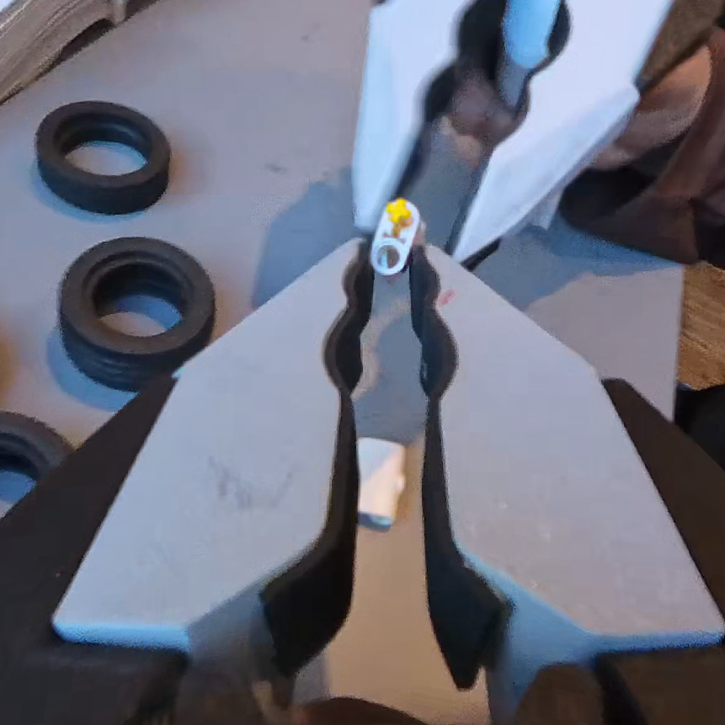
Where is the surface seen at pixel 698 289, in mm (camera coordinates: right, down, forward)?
(715, -158, 1388)

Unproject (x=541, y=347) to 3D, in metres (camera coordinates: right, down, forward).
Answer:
(0.027, -0.003, 0.100)

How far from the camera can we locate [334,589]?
78mm

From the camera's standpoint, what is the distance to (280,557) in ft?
0.239

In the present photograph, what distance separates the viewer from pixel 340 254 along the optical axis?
12.4 cm

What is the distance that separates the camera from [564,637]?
65 mm

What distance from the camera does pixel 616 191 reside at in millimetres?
298

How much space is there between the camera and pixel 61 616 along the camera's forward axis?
6.9cm

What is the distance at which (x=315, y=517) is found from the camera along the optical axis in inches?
3.03

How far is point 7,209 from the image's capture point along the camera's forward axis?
0.224 metres

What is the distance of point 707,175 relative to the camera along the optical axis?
289mm
